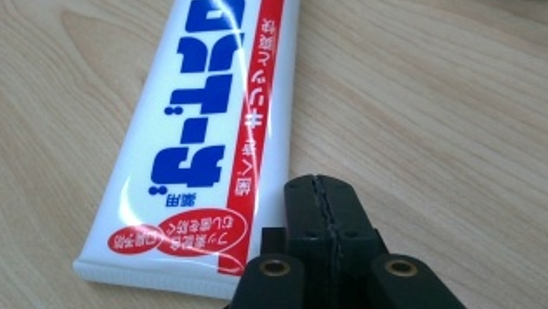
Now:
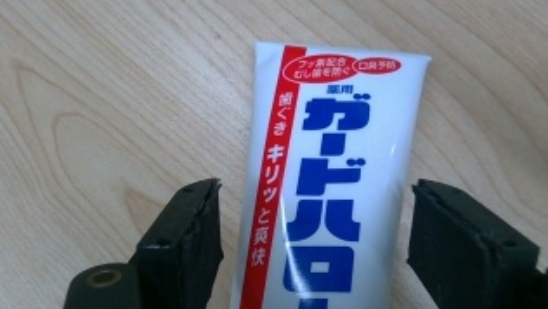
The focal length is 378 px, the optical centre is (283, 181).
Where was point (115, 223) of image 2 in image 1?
[50, 32]
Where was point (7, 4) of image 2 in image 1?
out of view
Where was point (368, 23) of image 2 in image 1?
out of view
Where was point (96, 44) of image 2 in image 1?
out of view
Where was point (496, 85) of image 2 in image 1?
out of view
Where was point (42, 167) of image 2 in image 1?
out of view
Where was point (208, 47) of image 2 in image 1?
out of view
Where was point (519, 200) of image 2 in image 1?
out of view
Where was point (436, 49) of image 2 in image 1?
out of view
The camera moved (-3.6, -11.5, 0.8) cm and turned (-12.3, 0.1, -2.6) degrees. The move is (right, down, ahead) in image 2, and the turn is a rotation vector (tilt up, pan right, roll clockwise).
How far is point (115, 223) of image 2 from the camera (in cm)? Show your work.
Match in image 1: (50, 32)
Lens distortion: small
With the camera's turn undone = (50, 32) rotated by (12.3, -0.1, 2.6) degrees = (30, -85)
Disparity in y = -85 − 223 = -308 px
Pixels from centre = -85 − 181 = -266 px
Depth = (focal length × move down − pixels from centre × move ahead) ÷ disparity = (378 × (-11.5) − (-266) × 0.8) ÷ (-308) = (-4347 − (-212.8)) ÷ (-308) = -4134.2 ÷ (-308) = 13.4 cm
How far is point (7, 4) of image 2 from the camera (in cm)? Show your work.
Match in image 1: out of view, so can't triangulate
Depth ≈ 15.5 cm
